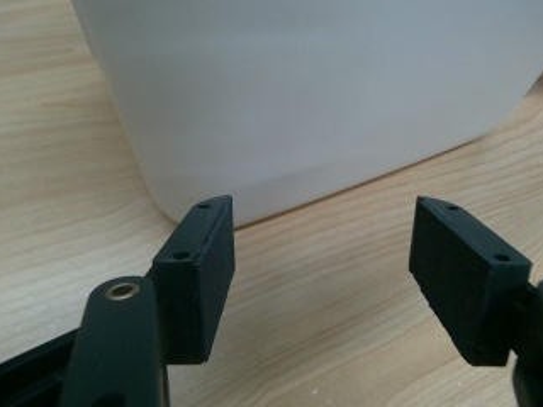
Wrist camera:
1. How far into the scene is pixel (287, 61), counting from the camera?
11.7 cm
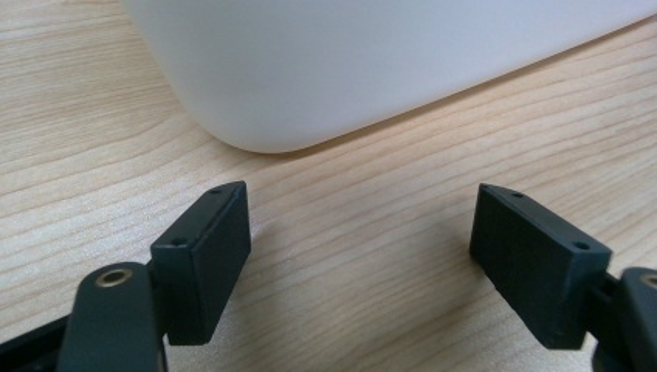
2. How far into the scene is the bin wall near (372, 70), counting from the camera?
9.5 cm
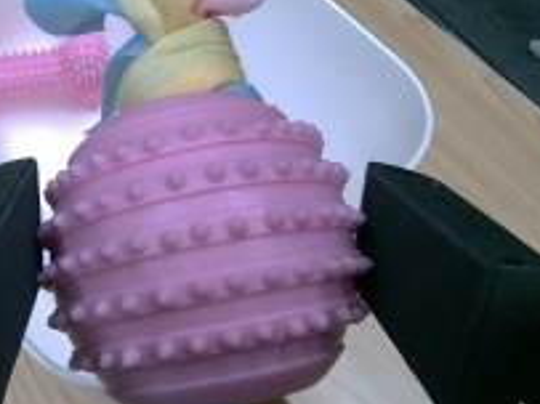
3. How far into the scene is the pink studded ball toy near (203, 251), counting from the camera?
7.7 cm
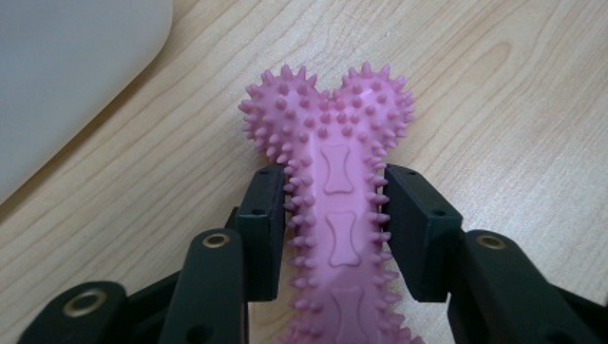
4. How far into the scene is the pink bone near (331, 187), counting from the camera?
8.4 cm
